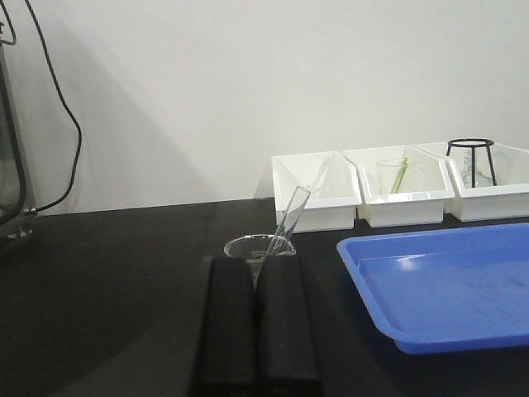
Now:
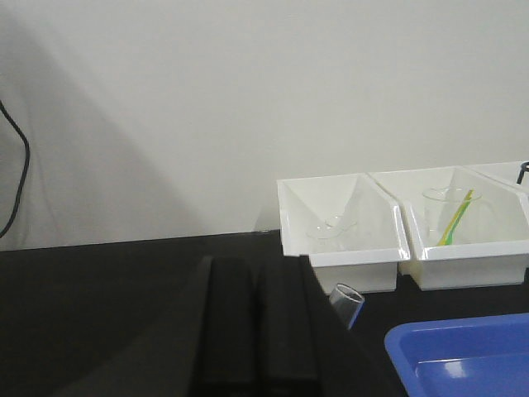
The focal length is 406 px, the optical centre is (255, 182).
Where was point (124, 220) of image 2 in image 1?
[153, 189]
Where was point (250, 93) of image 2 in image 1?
[251, 90]
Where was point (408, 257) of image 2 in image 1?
[360, 202]
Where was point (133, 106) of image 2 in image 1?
[161, 100]
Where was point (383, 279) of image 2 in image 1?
[344, 220]
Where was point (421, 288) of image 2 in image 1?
[371, 225]
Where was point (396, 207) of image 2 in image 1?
[354, 169]
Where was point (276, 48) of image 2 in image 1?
[271, 55]
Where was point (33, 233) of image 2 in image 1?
[81, 199]
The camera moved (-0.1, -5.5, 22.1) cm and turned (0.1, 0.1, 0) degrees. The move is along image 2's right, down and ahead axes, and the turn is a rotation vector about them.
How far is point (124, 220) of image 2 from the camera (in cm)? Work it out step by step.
Match in image 1: (153, 189)
Lens distortion: small
With the camera's turn undone = (153, 189) rotated by (-0.1, -0.1, 0) degrees = (152, 190)
Shift in y = 190 − 220 = -30 px
Pixels from centre = 190 − 182 = 8 px
Depth = (focal length × move down − pixels from centre × move ahead) ÷ shift = (406 × (-5.5) − 8 × 22.1) ÷ (-30) = (-2233 − 176.8) ÷ (-30) = -2409.8 ÷ (-30) = 80.3 cm
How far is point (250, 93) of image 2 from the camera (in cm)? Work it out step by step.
Match in image 1: (251, 90)
Lens distortion: small
With the camera's turn undone = (251, 90) rotated by (-0.1, -0.1, 0) degrees = (250, 91)
Shift in y = 91 − 93 = -2 px, too small to triangulate
Estimated depth ≈ 73.7 cm
